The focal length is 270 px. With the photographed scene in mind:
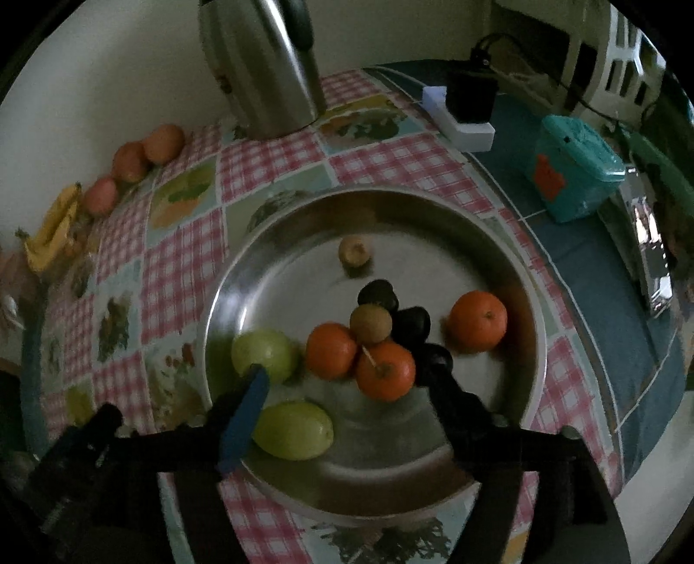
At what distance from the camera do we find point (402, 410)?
16.2 cm

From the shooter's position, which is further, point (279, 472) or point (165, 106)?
point (165, 106)

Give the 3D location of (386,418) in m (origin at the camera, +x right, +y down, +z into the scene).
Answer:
(0.027, 0.079, 0.162)

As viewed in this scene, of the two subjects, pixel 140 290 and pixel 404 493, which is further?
pixel 140 290

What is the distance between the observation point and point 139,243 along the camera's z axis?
10.35 inches

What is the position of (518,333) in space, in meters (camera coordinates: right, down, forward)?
(0.114, 0.023, 0.147)

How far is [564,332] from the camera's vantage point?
158mm

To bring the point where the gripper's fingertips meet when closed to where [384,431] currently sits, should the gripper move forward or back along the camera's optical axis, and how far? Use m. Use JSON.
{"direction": "forward", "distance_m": 0.029}

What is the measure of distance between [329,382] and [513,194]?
9.38 inches

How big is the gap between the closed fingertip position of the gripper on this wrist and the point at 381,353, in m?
0.03

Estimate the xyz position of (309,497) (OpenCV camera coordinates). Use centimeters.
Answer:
(-2.2, 12.1, 12.7)

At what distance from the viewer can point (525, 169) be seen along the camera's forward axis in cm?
21.8

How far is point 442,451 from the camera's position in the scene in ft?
0.47

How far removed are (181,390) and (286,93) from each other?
333 millimetres

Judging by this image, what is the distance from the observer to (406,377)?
0.469 feet

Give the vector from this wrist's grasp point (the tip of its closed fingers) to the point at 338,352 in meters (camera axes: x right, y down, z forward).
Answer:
(-0.005, -0.005, 0.021)

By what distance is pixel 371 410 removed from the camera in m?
0.17

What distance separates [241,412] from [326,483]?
99 millimetres

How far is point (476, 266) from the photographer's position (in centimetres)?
17.6

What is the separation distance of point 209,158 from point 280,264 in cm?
23.5

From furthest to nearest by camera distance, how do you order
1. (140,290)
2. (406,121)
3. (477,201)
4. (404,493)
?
(406,121)
(140,290)
(477,201)
(404,493)

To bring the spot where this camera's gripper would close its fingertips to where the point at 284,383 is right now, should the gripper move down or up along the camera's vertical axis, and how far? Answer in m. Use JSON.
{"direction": "down", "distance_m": 0.025}

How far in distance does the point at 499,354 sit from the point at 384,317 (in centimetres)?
8.7

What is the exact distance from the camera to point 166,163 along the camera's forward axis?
1.069 feet

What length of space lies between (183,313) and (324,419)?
164mm

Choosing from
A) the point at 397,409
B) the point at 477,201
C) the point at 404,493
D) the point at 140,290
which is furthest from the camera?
the point at 140,290

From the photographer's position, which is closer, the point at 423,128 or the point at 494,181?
the point at 494,181
